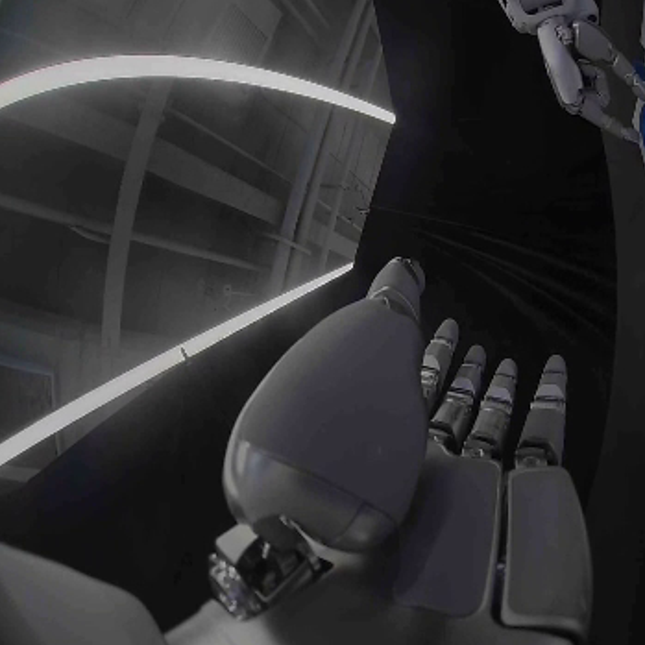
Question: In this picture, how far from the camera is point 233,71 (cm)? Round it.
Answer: 124 cm

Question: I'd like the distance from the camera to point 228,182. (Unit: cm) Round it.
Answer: 225 cm

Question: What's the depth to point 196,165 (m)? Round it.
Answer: 1.99 m

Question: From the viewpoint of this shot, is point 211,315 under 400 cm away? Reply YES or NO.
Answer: YES

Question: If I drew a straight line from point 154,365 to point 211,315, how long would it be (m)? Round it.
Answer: 1.39 m

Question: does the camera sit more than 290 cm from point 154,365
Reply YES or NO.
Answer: NO

